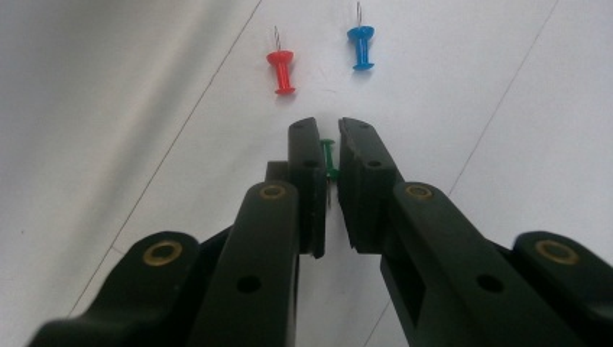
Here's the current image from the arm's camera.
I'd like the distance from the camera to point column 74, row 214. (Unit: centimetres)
10.3 centimetres
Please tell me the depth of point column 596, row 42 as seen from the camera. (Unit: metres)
0.112 metres
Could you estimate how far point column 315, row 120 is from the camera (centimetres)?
10.6 centimetres
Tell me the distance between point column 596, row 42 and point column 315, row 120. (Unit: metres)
0.105 metres
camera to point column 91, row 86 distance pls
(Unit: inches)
4.1 inches
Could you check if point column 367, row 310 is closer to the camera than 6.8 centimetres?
Nope
